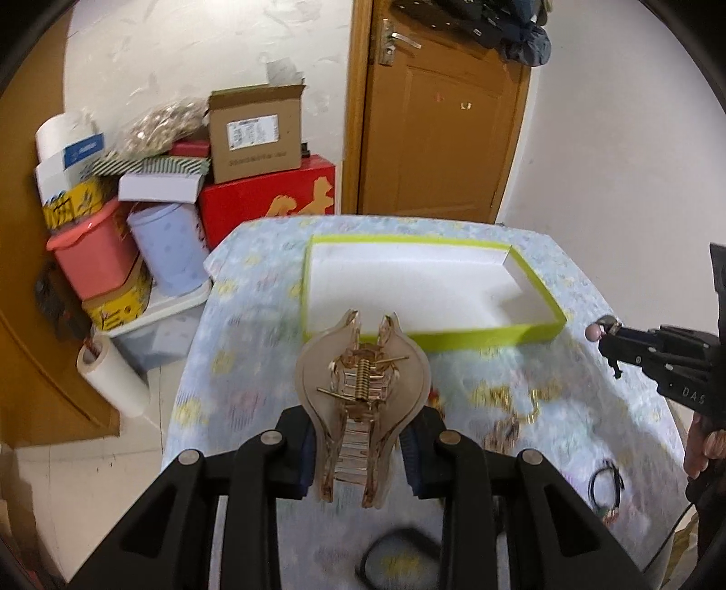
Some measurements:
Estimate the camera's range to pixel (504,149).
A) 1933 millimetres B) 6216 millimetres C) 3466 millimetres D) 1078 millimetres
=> D
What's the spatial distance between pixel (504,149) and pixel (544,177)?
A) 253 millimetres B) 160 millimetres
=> A
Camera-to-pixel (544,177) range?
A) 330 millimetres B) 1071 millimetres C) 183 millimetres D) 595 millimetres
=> B
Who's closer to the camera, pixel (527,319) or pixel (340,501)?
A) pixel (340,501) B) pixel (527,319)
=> A
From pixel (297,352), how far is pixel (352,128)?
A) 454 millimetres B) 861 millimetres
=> B
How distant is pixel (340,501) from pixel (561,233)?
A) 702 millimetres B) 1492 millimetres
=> B
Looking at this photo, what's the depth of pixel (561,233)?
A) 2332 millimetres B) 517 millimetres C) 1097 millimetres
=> C
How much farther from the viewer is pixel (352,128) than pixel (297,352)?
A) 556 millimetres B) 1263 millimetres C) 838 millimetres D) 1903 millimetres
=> A
